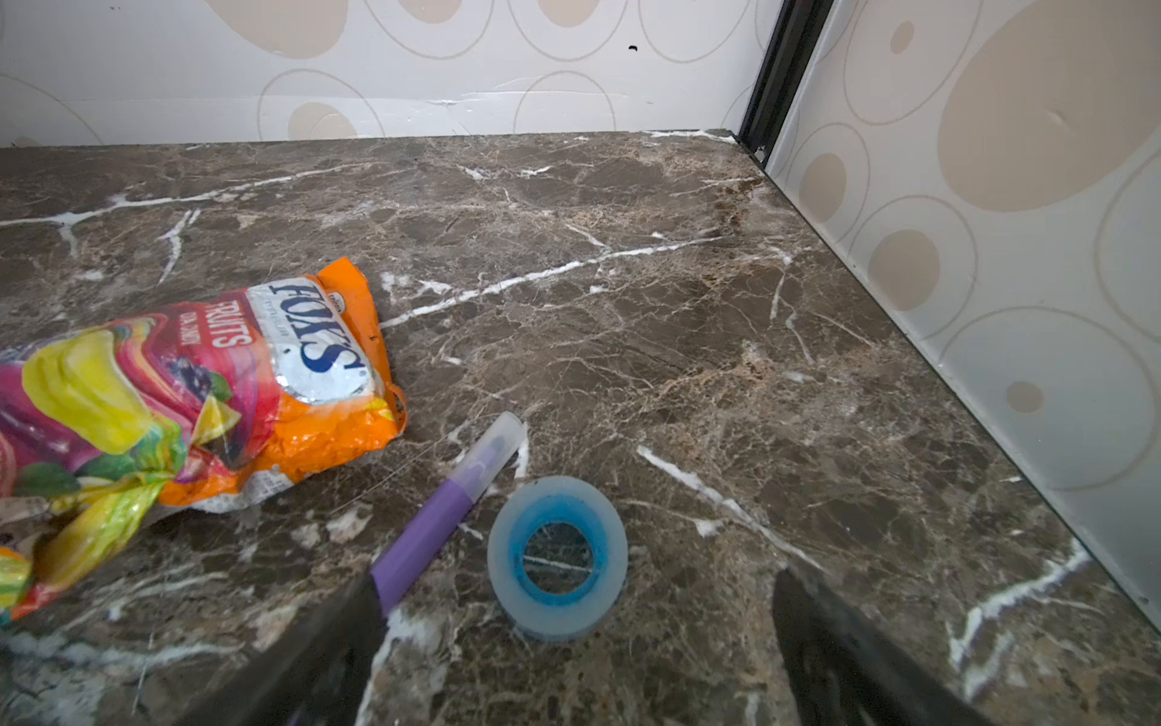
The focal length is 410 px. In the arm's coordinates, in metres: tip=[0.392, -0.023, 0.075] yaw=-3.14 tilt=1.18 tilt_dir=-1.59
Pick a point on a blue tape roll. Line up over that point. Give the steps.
Blue tape roll: at (557, 558)
Spot straight below the gripper: (572, 631)
Error right in the image: about -0.006 m
Error up in the image: about 0.025 m
Image right, in the arm's axes = (cos(yaw), sin(yaw)) = (cos(-3.14), sin(-3.14)) = (-1.000, -0.002)
Image up, in the arm's axes = (-sin(yaw), cos(yaw)) = (0.002, -1.000)
Move = error right * image right + error up * image up = -0.006 * (-1.000, -0.002) + 0.025 * (0.002, -1.000) = (0.006, -0.025) m
Target = tip + move = (0.392, -0.023) + (0.006, -0.025) = (0.398, -0.048) m
Length of the move = sqrt(0.006^2 + (-0.025)^2) = 0.026 m
Lined up before moving (within 0.02 m)? 0.026 >= 0.02, so no
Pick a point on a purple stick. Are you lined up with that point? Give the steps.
Purple stick: at (433, 527)
Spot straight below the gripper: (572, 631)
Error right in the image: about -0.052 m
Error up in the image: about 0.030 m
Image right, in the arm's axes = (cos(yaw), sin(yaw)) = (cos(-3.14), sin(-3.14)) = (-1.000, -0.002)
Image up, in the arm's axes = (-sin(yaw), cos(yaw)) = (0.002, -1.000)
Move = error right * image right + error up * image up = -0.052 * (-1.000, -0.002) + 0.030 * (0.002, -1.000) = (0.052, -0.030) m
Target = tip + move = (0.392, -0.023) + (0.052, -0.030) = (0.444, -0.053) m
Length of the move = sqrt(0.052^2 + (-0.030)^2) = 0.060 m
Lined up (within 0.02 m)? 0.060 >= 0.02, so no
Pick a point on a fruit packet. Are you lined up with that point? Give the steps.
Fruit packet: at (188, 388)
Spot straight below the gripper: (572, 631)
Error right in the image: about -0.131 m
Error up in the image: about 0.055 m
Image right, in the arm's axes = (cos(yaw), sin(yaw)) = (cos(-3.14), sin(-3.14)) = (-1.000, -0.002)
Image up, in the arm's axes = (-sin(yaw), cos(yaw)) = (0.002, -1.000)
Move = error right * image right + error up * image up = -0.131 * (-1.000, -0.002) + 0.055 * (0.002, -1.000) = (0.131, -0.055) m
Target = tip + move = (0.392, -0.023) + (0.131, -0.055) = (0.523, -0.078) m
Length of the move = sqrt(0.131^2 + (-0.055)^2) = 0.142 m
Lined up (within 0.02 m)? 0.142 >= 0.02, so no
